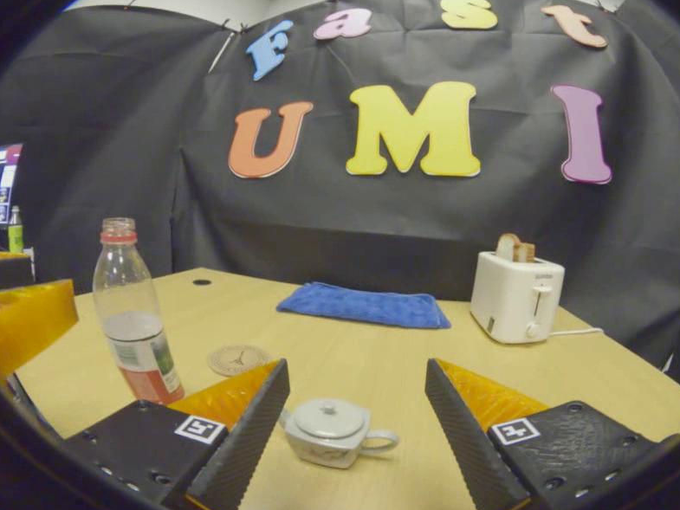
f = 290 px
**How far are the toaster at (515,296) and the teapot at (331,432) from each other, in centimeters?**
38.7 centimeters

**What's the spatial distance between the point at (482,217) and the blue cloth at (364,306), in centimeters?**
37.1 centimeters

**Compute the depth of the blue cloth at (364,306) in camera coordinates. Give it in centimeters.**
59.2 centimeters

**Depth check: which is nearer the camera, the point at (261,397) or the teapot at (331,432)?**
the point at (261,397)

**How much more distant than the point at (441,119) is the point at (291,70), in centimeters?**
19.9 centimeters

